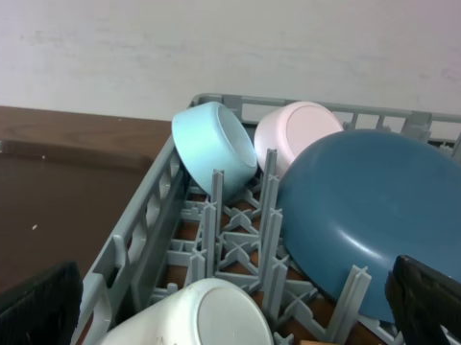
my fingertips and the small pale blue bowl located at (211, 139), less than 18 cm apart?

No

